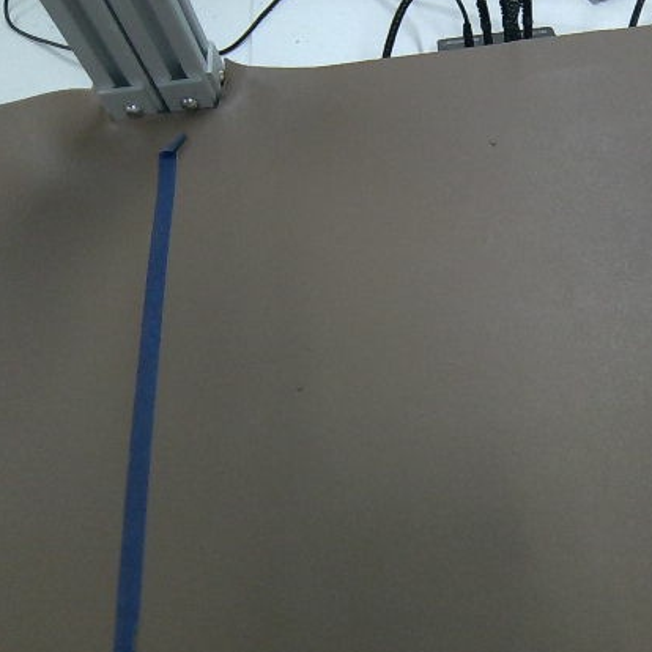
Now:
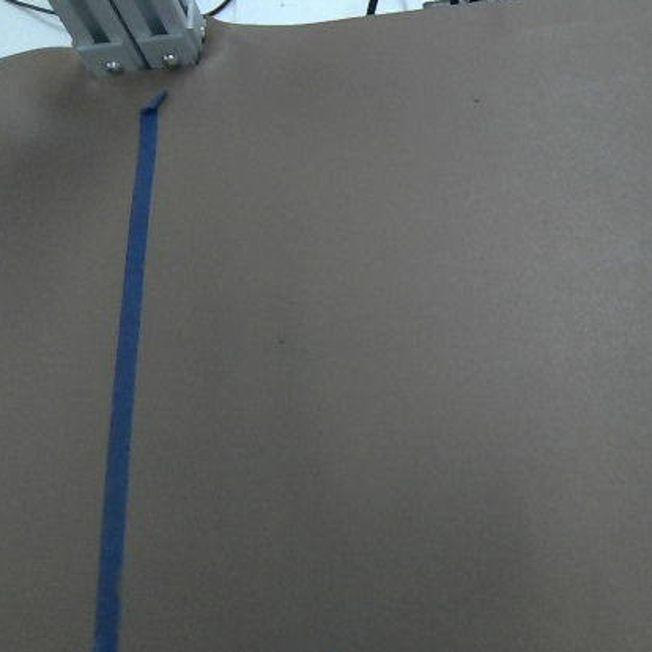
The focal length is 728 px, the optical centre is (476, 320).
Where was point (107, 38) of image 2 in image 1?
[128, 82]
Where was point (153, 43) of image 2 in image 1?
[173, 87]
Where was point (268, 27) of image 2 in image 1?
[286, 70]
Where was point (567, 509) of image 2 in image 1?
[587, 564]
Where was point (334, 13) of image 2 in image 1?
[350, 52]
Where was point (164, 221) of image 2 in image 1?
[181, 264]
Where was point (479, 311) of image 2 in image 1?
[496, 358]
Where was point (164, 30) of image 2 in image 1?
[184, 75]
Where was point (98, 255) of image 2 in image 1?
[115, 299]
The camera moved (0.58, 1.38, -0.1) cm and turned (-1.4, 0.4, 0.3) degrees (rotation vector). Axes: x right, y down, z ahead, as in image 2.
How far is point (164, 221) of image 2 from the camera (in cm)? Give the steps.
Same point in image 1: (181, 264)
Lens distortion: small
With the camera's turn undone = (181, 264) rotated by (1.4, -0.4, -0.3) degrees = (174, 247)
Shift in y = 247 - 221 = 26 px
Pixels from centre = 247 - 320 = -73 px
Depth = (focal length * move down - pixels from centre * move ahead) / shift = (728 * 1.38 - (-73) * (-0.1)) / 26 = (1004.64 - 7.3) / 26 = 997.34 / 26 = 38.4 cm
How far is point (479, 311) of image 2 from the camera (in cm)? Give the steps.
Same point in image 1: (496, 358)
Lens distortion: small
With the camera's turn undone = (496, 358) rotated by (1.4, -0.4, -0.3) degrees = (491, 340)
Shift in y = 340 - 311 = 29 px
Pixels from centre = 340 - 320 = 20 px
Depth = (focal length * move down - pixels from centre * move ahead) / shift = (728 * 1.38 - 20 * (-0.1)) / 29 = (1004.64 - (-2)) / 29 = 1006.64 / 29 = 34.7 cm
